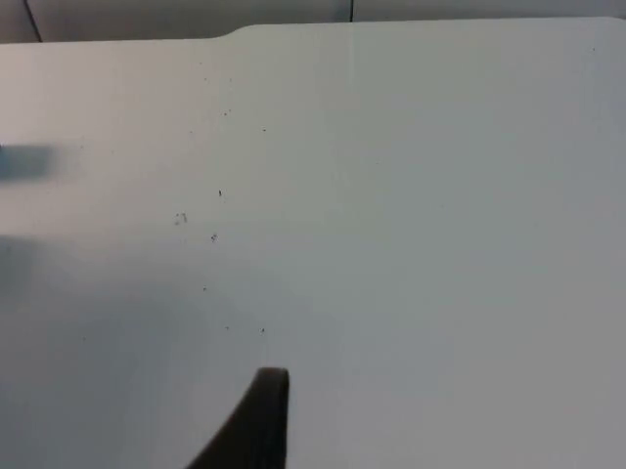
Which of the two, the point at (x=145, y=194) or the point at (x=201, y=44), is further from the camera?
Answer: point at (x=201, y=44)
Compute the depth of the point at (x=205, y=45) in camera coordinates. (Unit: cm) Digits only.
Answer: 70.5
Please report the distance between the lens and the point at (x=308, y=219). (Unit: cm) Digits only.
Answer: 51.7
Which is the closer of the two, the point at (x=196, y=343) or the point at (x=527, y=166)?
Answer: point at (x=196, y=343)
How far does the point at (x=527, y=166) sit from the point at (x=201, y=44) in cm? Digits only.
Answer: 39.9
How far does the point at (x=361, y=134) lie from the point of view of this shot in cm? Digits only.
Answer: 59.3
